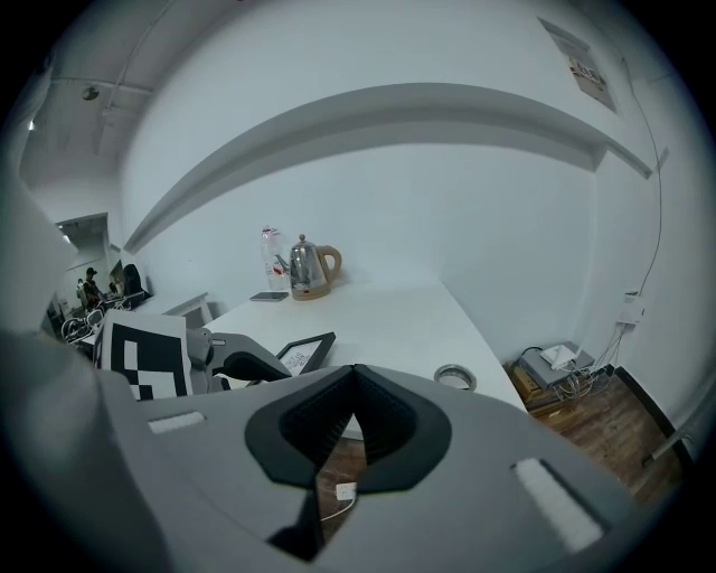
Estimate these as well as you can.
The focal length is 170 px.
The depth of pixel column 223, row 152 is 55 cm.
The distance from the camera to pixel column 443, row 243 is 61 cm.
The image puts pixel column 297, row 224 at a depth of 72 cm.
